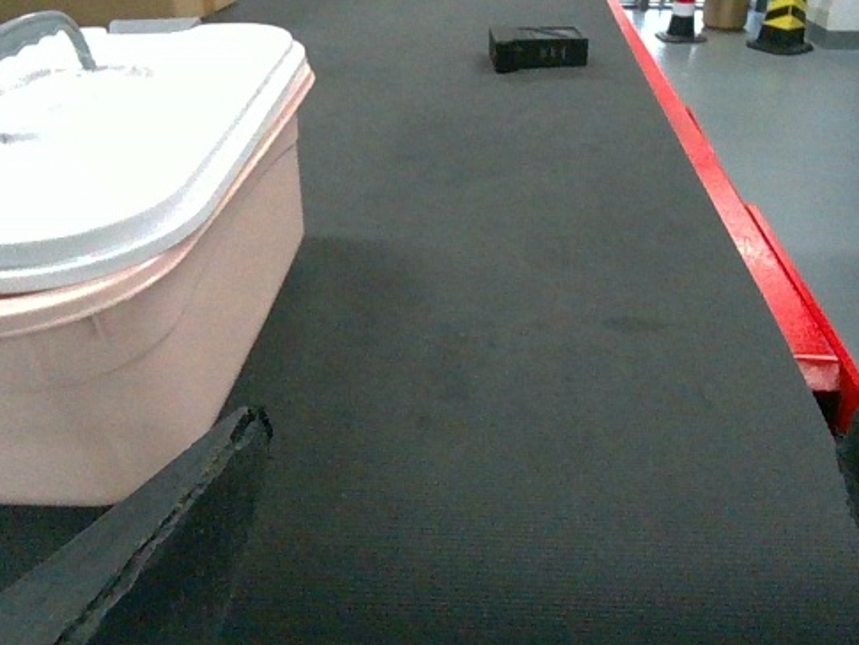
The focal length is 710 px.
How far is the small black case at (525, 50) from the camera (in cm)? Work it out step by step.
Real size ~ 14.2 cm
Endpoints: (489, 50), (587, 50)
Apparent size = 587 - 489 = 98 px
Depth = focal length * real size / apparent size = 710 * 14.2 / 98 = 102.9 cm
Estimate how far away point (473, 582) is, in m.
0.333
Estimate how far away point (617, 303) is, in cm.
50.6
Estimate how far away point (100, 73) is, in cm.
42.8
